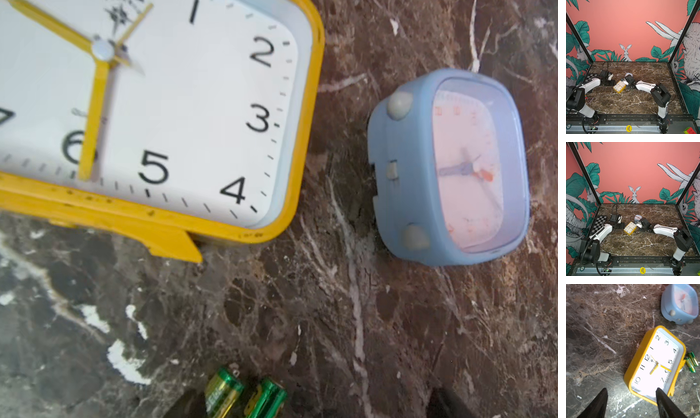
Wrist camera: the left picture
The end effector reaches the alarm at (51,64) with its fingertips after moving 85mm to the left, 81mm up and 50mm forward.
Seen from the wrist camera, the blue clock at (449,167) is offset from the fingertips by 65mm to the right.
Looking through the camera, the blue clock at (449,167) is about 164mm away.
